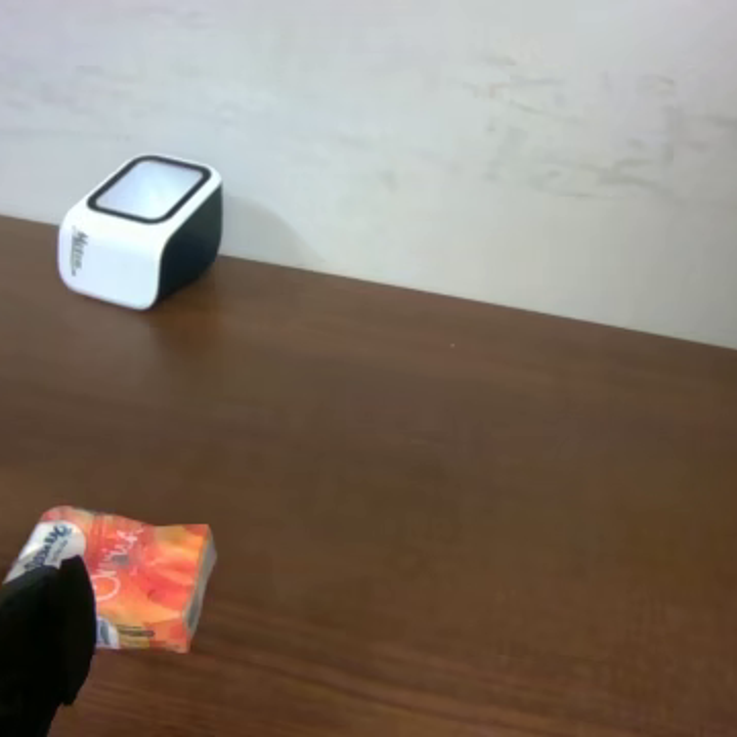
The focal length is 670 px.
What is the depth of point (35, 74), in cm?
58.3
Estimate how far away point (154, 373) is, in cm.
44.7
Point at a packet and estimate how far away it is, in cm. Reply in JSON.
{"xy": [150, 561], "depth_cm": 27.6}
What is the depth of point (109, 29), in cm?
55.8
